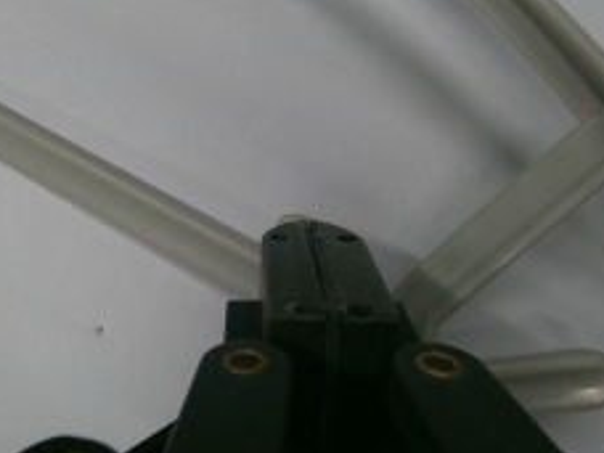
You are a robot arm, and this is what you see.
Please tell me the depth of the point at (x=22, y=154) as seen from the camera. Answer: Depth: 4.9 inches.
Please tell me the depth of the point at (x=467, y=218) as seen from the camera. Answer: Depth: 4.2 inches.
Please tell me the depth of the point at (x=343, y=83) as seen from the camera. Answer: Depth: 5.1 inches.
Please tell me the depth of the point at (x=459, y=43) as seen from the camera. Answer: Depth: 5.2 inches.
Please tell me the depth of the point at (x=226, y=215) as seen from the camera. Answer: Depth: 4.8 inches.
